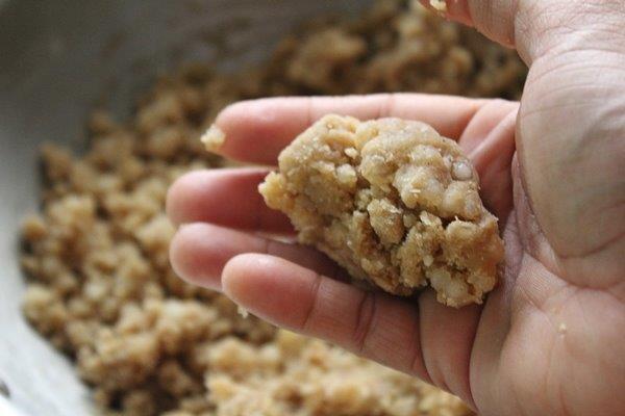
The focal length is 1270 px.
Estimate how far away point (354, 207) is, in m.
0.31
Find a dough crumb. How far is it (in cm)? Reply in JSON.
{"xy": [391, 206], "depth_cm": 29.6}
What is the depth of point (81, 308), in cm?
37.4
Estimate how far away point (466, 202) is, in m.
0.29
